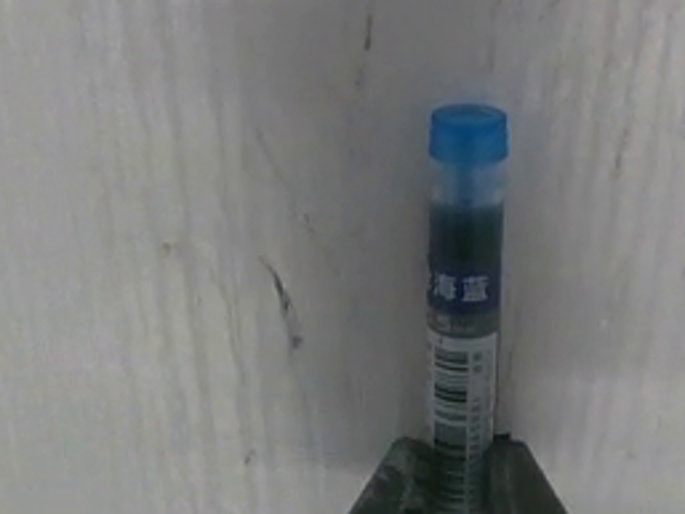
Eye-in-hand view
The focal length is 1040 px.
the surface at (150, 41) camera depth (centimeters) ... 12.9
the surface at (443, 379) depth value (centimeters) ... 13.6
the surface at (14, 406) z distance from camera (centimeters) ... 15.0
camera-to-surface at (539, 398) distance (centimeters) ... 14.5
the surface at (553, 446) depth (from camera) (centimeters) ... 14.8
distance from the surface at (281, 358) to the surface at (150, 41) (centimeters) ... 4.5
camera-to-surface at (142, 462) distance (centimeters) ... 15.2
